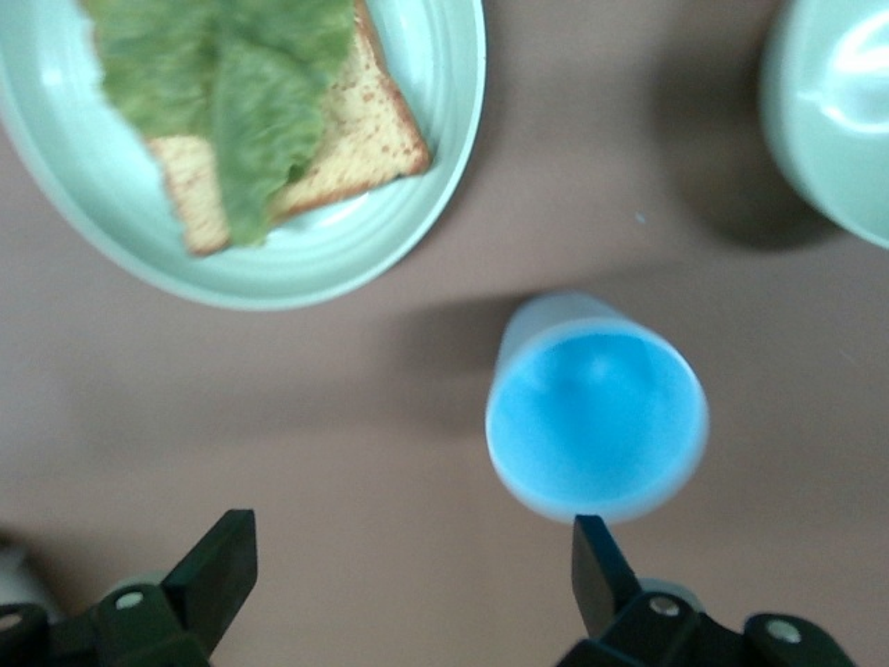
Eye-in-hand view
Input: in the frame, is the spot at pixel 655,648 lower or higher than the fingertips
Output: In the frame, the spot at pixel 655,648 appears lower than the fingertips.
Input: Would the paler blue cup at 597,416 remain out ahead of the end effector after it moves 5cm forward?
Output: yes
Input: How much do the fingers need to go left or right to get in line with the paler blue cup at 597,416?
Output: About 82mm right.
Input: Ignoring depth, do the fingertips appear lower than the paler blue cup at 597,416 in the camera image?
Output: Yes.
